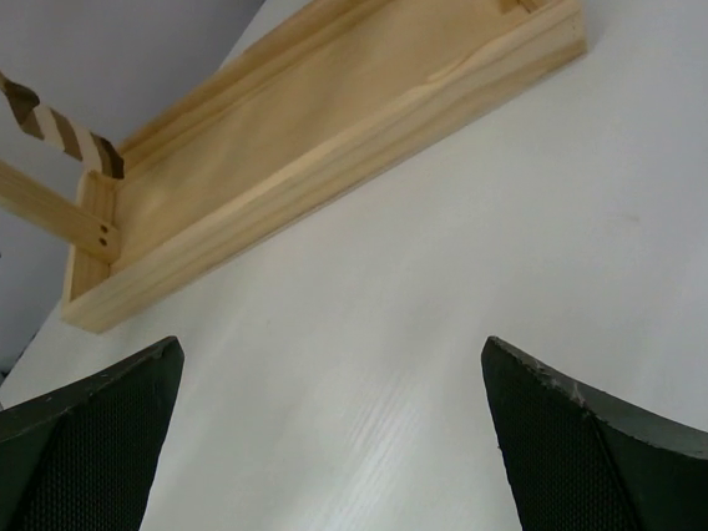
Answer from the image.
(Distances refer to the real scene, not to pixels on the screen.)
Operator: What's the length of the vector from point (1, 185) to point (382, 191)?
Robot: 39.2 centimetres
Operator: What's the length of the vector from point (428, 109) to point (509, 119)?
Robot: 6.7 centimetres
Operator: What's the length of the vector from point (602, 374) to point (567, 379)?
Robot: 20.5 centimetres
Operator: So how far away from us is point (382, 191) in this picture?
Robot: 44.0 centimetres
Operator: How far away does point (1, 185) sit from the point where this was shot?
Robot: 49.3 centimetres
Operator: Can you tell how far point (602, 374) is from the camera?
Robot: 28.8 centimetres
